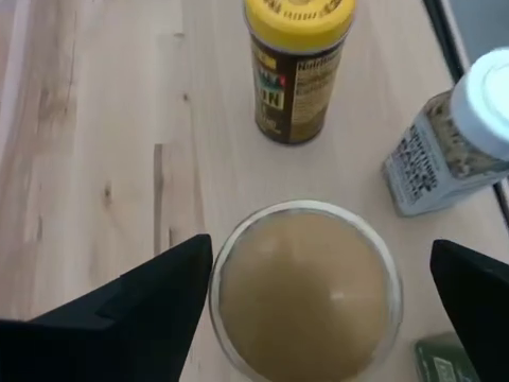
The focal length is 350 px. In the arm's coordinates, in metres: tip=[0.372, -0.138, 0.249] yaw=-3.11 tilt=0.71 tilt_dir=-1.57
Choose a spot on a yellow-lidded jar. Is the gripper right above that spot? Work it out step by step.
Yellow-lidded jar: pixel (297, 63)
Going straight down, the gripper lands at: (324, 252)
Gap right in the image ≈ -0.008 m
Gap up in the image ≈ 0.088 m
Image right, in the arm's axes = (cos(yaw), sin(yaw)) = (cos(-3.11), sin(-3.11)) = (-1.000, -0.032)
Image up, in the arm's axes = (-sin(yaw), cos(yaw)) = (0.032, -1.000)
Move = gap right · image right + gap up · image up = -0.008 · (-1.000, -0.032) + 0.088 · (0.032, -1.000) = (0.011, -0.088) m
Target = tip + move = (0.372, -0.138) + (0.011, -0.088) = (0.383, -0.226) m
Distance to move = √(0.011² + (-0.088)²) = 0.089 m
Lined up (within 0.02 m)? 0.089 ≥ 0.02, so no
